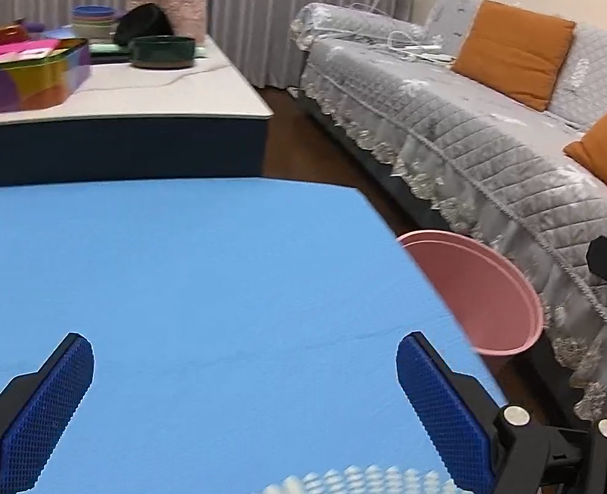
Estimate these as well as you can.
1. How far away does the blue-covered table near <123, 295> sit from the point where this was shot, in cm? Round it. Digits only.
32
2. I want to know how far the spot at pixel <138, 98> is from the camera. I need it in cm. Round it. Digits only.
48
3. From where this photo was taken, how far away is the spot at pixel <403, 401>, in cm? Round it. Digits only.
28
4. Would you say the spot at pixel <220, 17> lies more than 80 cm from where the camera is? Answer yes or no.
Yes.
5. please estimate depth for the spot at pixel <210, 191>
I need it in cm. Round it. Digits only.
48
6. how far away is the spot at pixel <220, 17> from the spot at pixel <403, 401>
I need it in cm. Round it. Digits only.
224
